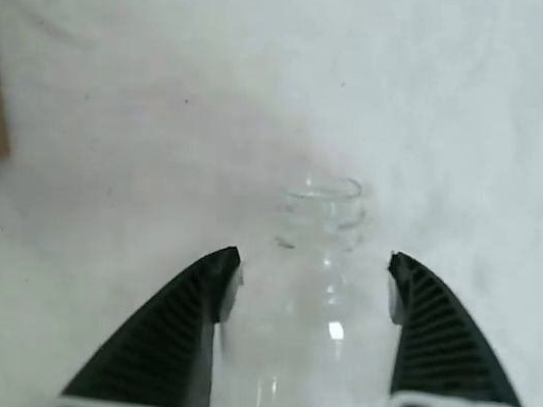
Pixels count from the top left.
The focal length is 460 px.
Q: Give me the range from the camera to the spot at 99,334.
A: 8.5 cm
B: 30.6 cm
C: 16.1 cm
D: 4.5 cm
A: C
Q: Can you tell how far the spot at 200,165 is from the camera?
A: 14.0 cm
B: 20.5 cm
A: A
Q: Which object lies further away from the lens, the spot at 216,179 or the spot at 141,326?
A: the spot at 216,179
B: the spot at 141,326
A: A
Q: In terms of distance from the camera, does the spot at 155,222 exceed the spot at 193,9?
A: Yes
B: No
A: A
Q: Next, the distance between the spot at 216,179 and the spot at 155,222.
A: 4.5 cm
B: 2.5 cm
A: B
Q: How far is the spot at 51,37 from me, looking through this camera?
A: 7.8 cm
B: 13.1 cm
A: B
